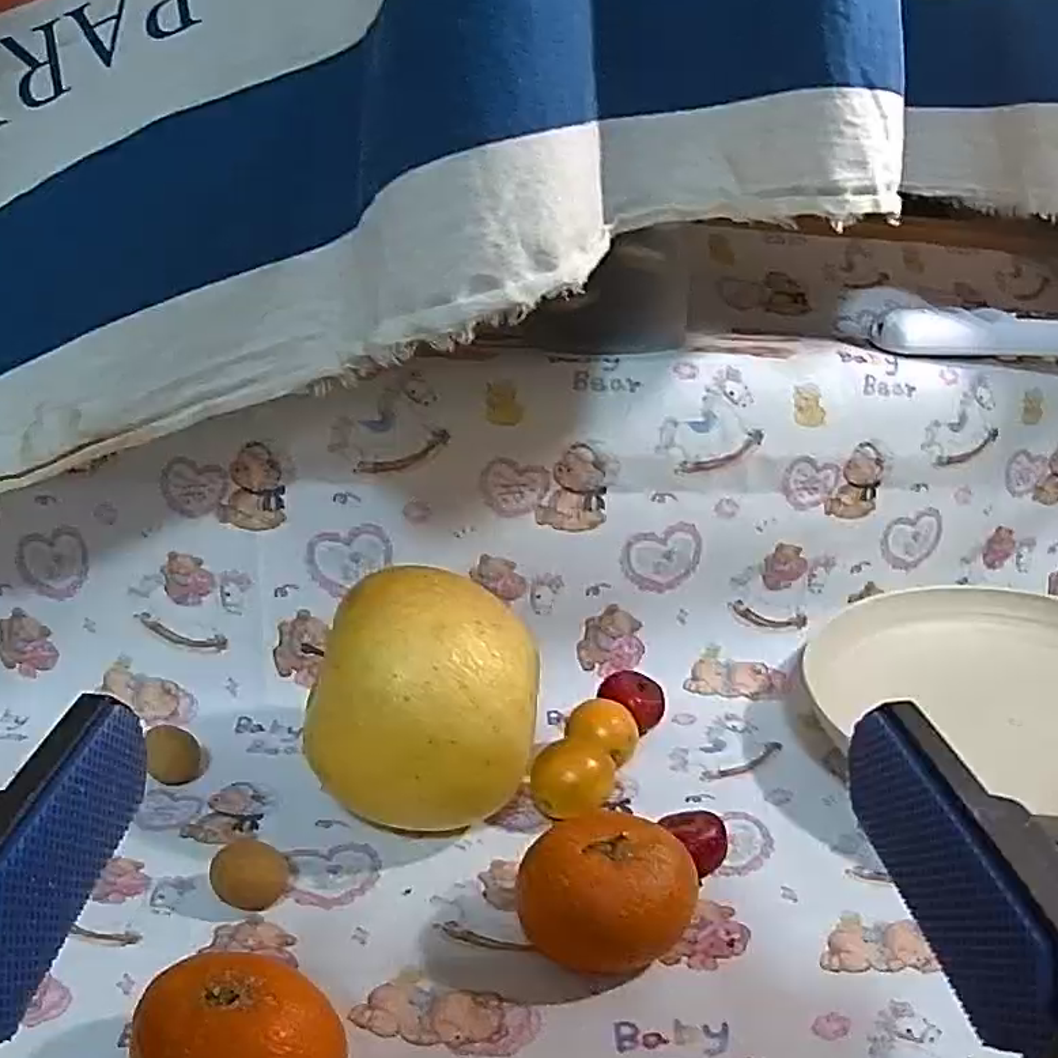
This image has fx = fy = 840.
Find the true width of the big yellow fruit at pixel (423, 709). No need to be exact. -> 7 centimetres
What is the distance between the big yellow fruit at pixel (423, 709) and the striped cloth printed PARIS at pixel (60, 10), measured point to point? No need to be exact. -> 29 centimetres
